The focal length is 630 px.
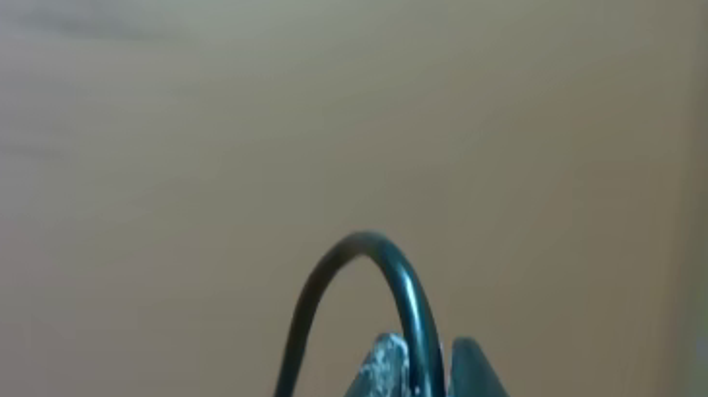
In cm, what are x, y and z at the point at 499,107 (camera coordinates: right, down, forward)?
(13.3, -8.3, 56.1)

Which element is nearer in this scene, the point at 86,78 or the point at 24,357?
the point at 86,78

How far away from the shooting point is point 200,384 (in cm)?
58.8

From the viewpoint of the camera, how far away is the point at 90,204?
1.784ft

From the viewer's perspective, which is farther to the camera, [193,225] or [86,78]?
[193,225]

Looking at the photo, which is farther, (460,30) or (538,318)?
(538,318)

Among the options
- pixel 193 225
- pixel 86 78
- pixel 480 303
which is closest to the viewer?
pixel 86 78

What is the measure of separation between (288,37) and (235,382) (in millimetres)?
305

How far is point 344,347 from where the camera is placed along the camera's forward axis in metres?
0.59

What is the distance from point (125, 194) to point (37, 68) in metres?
0.12

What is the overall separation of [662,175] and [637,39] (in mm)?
139

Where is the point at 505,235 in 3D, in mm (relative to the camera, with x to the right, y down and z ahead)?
(144, 35, 589)

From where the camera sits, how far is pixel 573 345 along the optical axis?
0.62 m

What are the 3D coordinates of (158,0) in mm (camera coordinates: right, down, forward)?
(-154, -158, 513)

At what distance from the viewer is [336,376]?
60.0 cm

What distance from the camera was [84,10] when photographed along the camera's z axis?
509mm

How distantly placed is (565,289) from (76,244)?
43.7 centimetres

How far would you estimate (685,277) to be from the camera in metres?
0.62

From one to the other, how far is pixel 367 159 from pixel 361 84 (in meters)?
0.07

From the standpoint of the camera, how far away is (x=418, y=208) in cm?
57.4

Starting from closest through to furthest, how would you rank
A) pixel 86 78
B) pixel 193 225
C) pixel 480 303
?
pixel 86 78, pixel 193 225, pixel 480 303

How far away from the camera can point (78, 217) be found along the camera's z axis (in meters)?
0.55

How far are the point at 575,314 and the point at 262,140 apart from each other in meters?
0.35
